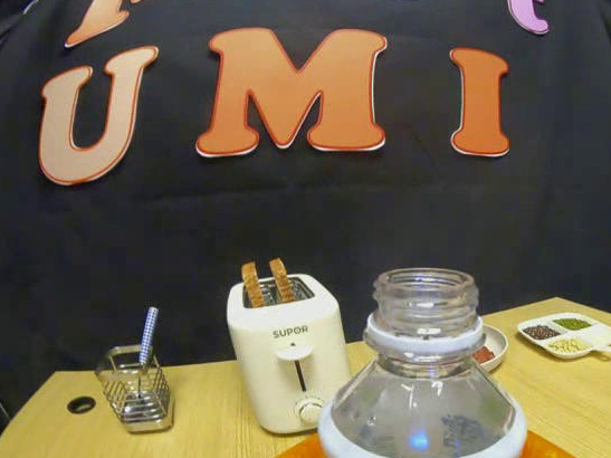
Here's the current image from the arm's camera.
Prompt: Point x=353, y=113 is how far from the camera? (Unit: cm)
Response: approximately 65.2 centimeters

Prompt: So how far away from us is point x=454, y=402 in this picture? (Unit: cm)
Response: approximately 7.9 centimeters

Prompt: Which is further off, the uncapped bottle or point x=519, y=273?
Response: point x=519, y=273

